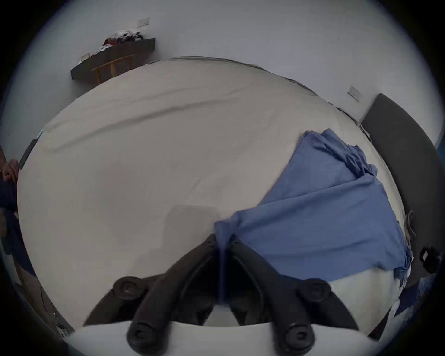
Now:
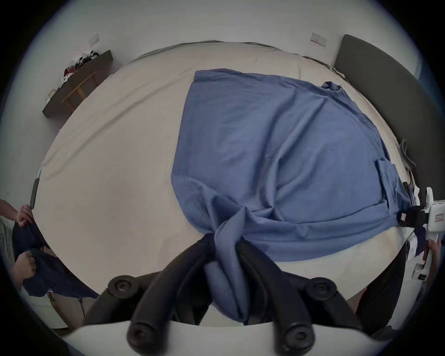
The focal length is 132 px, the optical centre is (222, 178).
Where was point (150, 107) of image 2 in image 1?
[194, 122]
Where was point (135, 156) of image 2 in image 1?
[162, 200]
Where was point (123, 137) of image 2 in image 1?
[146, 153]
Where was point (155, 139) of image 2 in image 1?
[199, 183]
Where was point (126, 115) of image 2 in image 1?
[157, 118]
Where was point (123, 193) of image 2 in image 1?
[136, 257]
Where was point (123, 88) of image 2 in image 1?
[159, 83]
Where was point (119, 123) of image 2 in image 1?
[144, 127]
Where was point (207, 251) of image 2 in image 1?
on the gripper
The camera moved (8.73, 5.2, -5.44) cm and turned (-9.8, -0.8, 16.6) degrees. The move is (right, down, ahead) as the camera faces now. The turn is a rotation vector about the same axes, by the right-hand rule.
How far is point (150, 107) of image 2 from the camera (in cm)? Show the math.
Match in image 1: (194, 122)
Lens distortion: too large to triangulate
Depth ≈ 23.8 cm
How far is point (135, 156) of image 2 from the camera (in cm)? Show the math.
Match in image 1: (162, 200)
Lens distortion: too large to triangulate
Depth ≈ 18.0 cm
